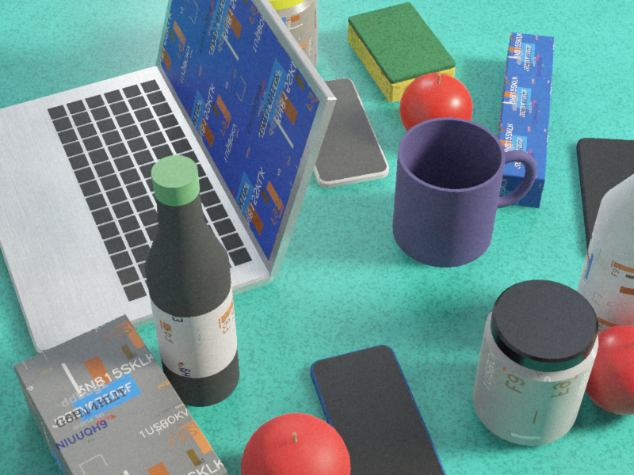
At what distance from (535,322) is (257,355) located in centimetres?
23.8

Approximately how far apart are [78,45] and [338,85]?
0.283 meters

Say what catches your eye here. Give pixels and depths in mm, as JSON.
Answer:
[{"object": "sponge", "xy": [397, 47], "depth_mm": 1121}, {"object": "bottle", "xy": [190, 290], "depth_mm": 768}]

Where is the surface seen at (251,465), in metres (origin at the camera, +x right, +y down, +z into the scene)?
(-0.045, 0.159, 0.771)

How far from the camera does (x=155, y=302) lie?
0.790 metres

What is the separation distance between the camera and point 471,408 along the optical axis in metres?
0.872

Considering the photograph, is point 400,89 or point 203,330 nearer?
point 203,330

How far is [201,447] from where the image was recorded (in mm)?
780

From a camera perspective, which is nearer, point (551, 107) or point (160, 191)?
point (160, 191)

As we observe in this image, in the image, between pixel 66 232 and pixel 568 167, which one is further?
pixel 568 167

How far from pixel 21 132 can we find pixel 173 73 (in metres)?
0.158

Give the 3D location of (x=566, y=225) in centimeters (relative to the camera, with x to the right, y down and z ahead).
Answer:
(22.5, -1.1, 100.1)

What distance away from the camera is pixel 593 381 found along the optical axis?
83.9cm

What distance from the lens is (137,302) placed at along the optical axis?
3.043 feet

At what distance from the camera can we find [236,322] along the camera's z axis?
36.54 inches

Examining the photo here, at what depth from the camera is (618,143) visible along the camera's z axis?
41.74 inches

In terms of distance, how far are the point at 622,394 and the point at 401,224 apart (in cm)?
24.2

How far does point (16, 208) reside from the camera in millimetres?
999
